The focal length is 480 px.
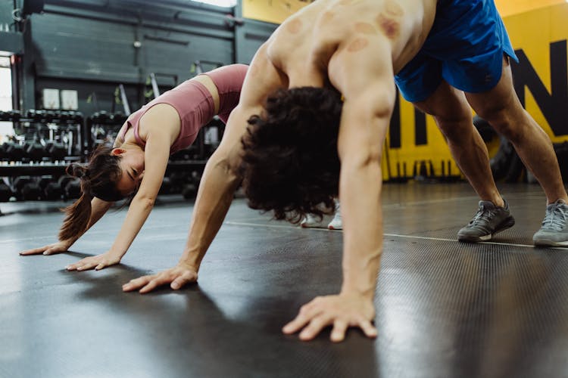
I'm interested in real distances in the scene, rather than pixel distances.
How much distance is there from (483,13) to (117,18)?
722cm

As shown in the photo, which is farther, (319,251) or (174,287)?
(319,251)

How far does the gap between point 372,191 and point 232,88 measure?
5.07 ft

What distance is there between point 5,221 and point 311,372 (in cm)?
340

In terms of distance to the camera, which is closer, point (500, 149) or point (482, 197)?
point (482, 197)

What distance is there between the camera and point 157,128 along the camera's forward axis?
6.09 ft

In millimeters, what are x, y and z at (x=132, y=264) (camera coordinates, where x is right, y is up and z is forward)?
(-501, -250, 1599)

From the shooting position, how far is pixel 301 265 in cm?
147

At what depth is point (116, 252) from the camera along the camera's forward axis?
5.24 feet

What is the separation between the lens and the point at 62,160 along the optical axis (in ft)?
17.9

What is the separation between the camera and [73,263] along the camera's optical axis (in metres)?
1.58

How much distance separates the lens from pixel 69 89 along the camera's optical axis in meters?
7.14

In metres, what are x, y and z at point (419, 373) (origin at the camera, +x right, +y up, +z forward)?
(0.19, -0.26, 0.68)

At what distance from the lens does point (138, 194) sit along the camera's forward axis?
166cm

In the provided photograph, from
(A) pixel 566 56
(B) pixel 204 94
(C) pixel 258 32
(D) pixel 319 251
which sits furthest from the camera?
(C) pixel 258 32

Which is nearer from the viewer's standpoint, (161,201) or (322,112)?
(322,112)

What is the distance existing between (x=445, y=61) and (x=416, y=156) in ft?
21.6

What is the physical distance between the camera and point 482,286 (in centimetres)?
115

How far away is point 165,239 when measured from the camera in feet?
7.29

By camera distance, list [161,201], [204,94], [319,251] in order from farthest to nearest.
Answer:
[161,201], [204,94], [319,251]

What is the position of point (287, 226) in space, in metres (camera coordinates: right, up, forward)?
(0.02, -0.20, 2.59)

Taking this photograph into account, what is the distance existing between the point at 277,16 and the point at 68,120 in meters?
4.93

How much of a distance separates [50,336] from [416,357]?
65 cm
